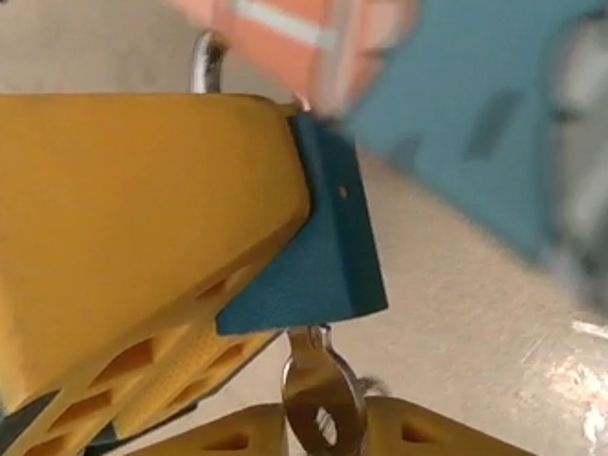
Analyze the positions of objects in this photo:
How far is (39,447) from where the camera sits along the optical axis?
92 millimetres

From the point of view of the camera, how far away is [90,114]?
7.7 cm

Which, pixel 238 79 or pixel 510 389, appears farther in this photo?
pixel 238 79

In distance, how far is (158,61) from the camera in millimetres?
249

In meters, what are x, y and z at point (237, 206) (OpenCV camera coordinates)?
(-0.007, -0.002, 0.079)

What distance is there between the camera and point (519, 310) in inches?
5.88

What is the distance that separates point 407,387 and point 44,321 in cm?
12.2

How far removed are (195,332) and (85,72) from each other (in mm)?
234

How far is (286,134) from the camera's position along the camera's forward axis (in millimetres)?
81

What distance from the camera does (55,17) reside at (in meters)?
0.314

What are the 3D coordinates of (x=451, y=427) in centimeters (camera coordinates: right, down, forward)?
(1.7, 2.3, 8.5)

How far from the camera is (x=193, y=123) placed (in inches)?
3.10

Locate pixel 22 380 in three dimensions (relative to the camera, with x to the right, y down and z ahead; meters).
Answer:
(-0.027, 0.015, 0.071)

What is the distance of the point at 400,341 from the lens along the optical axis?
0.588 ft

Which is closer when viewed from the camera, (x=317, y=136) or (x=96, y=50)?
(x=317, y=136)

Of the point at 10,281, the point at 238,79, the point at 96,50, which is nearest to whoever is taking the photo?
the point at 10,281

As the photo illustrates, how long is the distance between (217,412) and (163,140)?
194 mm

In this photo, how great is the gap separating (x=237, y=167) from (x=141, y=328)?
0.020m

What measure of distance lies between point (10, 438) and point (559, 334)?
0.340ft

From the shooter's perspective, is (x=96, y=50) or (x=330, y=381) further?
(x=96, y=50)

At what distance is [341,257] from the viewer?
0.082 metres

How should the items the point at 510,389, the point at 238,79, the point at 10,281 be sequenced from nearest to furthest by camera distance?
the point at 10,281
the point at 510,389
the point at 238,79
